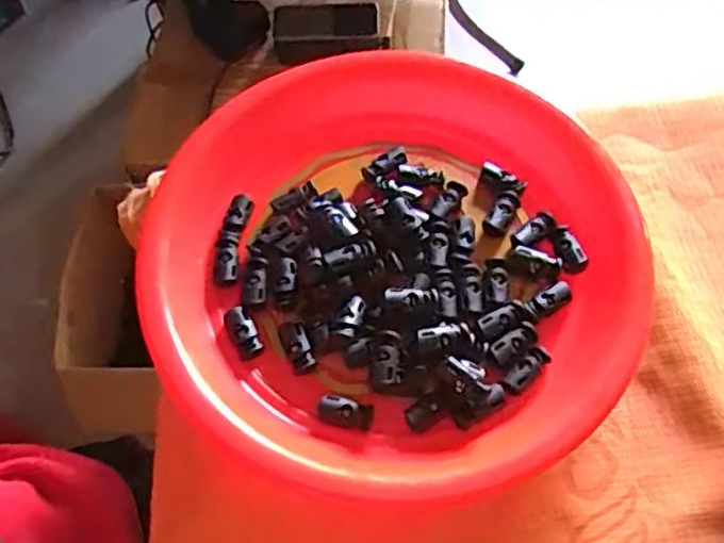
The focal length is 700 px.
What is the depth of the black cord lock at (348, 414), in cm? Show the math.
Edges: (317, 405), (372, 420)
Actual span ≈ 2.8 cm
Apparent span = √((372 - 317)² + (420 - 405)²) = 57 px
Distance from the camera = focal length · actual span / apparent span = 700 · 2.8 / 57 = 34.4 cm
